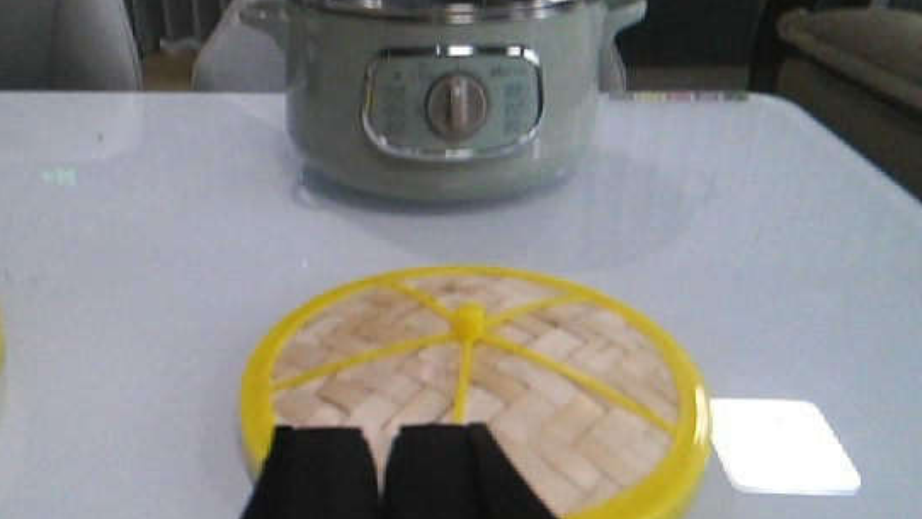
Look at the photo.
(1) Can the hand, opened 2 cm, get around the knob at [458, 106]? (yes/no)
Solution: No
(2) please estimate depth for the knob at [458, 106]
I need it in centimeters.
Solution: Somewhere near 55.0 cm.
